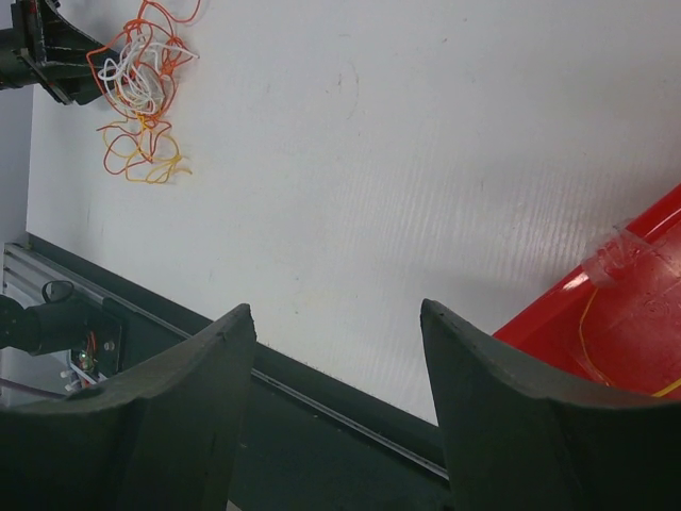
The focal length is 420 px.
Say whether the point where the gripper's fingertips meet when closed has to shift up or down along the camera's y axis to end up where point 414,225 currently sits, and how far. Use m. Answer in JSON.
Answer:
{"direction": "up", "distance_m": 0.043}

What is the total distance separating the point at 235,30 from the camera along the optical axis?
0.39 metres

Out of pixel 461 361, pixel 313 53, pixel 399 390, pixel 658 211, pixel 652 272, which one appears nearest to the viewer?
pixel 461 361

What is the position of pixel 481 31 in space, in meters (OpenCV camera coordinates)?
(0.090, -0.147, 0.264)

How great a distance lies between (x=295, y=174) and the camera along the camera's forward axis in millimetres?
353

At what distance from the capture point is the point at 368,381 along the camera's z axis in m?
0.32

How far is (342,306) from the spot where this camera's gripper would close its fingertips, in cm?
18.2

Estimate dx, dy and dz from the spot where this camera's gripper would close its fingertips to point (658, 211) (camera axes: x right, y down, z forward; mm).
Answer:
(121, -36, 5)

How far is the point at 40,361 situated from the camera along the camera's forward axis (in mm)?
678

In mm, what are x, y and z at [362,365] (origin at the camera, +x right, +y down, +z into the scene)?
(16, 81, 322)

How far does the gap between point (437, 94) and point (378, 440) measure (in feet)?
0.84

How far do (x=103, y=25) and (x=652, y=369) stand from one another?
2.166 feet

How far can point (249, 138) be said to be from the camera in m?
0.38

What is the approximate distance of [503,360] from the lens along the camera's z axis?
0.295 feet

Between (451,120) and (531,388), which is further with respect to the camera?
(451,120)

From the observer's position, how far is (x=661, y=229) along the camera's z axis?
0.507ft

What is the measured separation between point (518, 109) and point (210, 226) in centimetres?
29.8

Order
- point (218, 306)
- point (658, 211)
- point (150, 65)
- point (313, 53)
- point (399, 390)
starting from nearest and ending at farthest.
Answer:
point (658, 211) → point (399, 390) → point (313, 53) → point (218, 306) → point (150, 65)

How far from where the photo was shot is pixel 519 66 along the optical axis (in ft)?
0.83

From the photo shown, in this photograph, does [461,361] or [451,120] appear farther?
[451,120]

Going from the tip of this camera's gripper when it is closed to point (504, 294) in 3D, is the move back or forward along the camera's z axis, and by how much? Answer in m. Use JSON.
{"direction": "forward", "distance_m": 0.112}

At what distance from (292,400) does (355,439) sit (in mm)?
69

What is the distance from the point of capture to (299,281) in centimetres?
35.5

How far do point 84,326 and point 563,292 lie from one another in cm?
57.6

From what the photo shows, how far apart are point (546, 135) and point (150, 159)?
0.41 meters

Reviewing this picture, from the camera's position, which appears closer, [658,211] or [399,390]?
[658,211]

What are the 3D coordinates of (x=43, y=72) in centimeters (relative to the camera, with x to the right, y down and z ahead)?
(-31.8, -20.0, 43.7)
